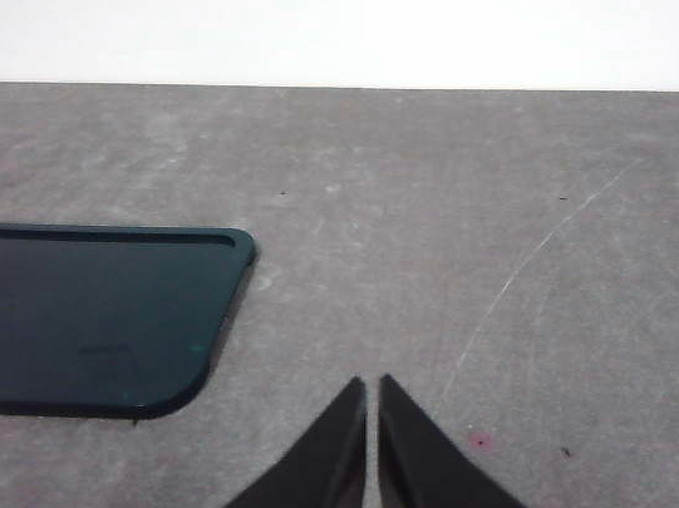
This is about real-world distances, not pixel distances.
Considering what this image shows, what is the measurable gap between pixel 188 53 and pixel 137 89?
0.077m

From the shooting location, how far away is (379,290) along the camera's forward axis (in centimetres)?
34.8

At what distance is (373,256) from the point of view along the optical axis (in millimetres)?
380

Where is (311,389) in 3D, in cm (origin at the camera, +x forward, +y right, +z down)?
(27.9, -1.4, 6.7)

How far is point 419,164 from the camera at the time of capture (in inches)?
19.83

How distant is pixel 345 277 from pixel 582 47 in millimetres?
468

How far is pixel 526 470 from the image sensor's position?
236mm

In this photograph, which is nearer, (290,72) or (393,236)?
(393,236)

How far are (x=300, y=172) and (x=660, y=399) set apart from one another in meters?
0.328

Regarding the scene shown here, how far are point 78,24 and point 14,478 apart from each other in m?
0.592

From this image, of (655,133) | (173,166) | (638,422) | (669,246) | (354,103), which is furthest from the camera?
(354,103)

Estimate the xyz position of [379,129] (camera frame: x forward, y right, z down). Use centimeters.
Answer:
(57.8, 4.1, -12.7)

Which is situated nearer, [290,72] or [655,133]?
[655,133]

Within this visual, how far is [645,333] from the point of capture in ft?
1.008

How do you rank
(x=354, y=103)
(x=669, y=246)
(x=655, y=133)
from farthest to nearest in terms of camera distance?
(x=354, y=103), (x=655, y=133), (x=669, y=246)

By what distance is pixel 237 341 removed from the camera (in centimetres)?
31.1

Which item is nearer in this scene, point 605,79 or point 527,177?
point 527,177

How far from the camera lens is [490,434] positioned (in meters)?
0.253

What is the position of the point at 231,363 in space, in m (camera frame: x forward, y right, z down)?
(0.297, -0.056, 0.057)

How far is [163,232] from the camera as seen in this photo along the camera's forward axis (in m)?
0.400

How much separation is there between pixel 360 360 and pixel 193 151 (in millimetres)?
320

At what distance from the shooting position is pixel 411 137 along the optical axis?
560 millimetres

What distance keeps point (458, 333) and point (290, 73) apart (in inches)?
18.70
